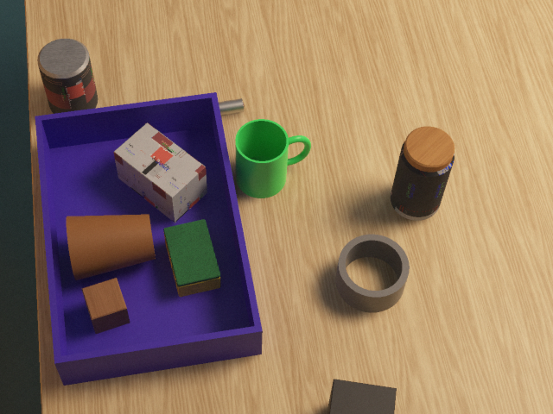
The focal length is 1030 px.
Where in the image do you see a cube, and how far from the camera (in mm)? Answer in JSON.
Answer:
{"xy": [105, 305], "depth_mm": 1334}

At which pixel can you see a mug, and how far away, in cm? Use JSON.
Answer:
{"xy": [264, 147], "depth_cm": 149.7}

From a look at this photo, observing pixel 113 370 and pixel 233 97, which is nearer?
pixel 113 370

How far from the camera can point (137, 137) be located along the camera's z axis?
56.87 inches

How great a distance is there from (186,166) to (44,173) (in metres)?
0.194

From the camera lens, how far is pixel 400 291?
1.378m

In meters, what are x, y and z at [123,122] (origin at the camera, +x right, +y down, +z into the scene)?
(-0.222, -0.122, 1.493)

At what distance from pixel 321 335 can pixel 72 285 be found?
0.345m

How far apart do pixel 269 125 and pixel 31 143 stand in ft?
1.184

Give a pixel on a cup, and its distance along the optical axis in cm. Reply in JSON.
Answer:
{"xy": [108, 242], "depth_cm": 134.9}

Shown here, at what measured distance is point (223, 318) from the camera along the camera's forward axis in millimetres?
1382

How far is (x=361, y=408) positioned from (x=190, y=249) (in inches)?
12.75

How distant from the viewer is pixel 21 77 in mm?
2417

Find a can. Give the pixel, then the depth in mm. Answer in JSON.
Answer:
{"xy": [67, 76], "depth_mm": 1453}

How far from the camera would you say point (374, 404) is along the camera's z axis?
123.9 cm

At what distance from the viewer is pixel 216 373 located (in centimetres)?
134.5

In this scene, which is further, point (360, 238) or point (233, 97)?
point (233, 97)

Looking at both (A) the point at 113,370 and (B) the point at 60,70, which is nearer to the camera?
(A) the point at 113,370

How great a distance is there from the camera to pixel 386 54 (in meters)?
1.625

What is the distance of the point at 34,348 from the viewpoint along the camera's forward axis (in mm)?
2068

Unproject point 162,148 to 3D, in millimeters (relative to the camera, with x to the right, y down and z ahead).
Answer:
(-158, -81, 1436)
